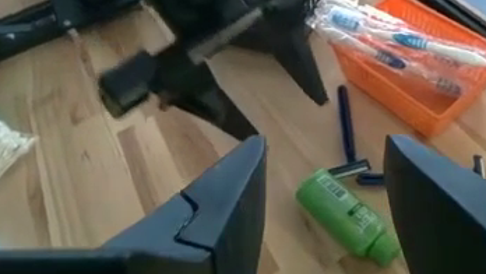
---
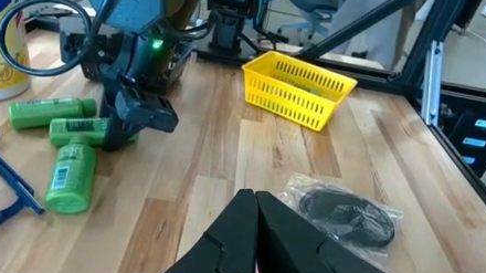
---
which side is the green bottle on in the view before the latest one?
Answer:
right
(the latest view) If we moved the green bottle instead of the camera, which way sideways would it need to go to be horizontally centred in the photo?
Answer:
right
